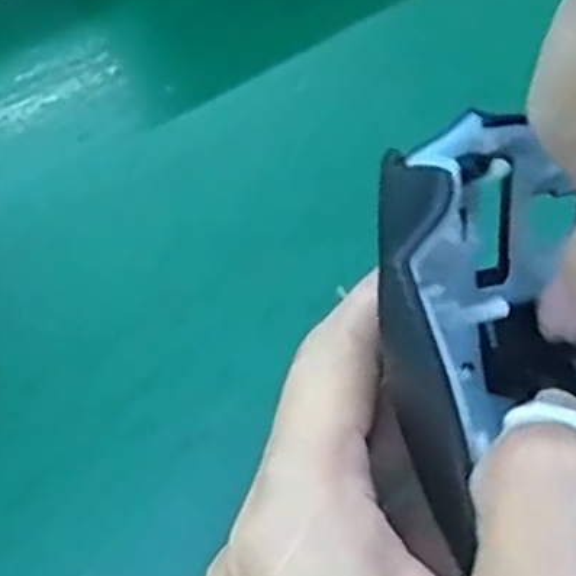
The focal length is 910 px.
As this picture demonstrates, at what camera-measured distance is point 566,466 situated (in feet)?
0.44

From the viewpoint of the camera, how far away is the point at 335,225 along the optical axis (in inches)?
13.80

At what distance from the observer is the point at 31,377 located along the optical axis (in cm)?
32.2

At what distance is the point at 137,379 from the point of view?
1.068ft

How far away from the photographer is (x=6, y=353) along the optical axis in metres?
0.32

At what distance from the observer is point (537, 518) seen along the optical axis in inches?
5.23

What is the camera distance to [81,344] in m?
0.33

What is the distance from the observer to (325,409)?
16.3 cm

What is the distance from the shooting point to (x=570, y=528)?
0.431 ft
